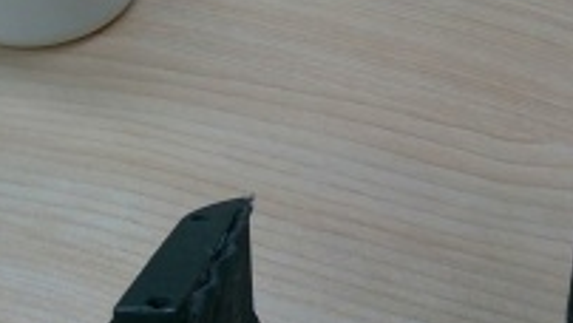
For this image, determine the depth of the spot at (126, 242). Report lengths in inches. I'd estimate 7.0 in.
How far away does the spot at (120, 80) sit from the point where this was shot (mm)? That's 227 mm.
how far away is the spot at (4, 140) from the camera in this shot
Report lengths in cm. Estimated at 21.1 cm.
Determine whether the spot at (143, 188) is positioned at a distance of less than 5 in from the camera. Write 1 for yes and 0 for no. 0
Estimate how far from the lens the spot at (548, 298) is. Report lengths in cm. The depth is 15.4 cm.
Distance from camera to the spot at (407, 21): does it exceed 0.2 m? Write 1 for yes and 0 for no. 1
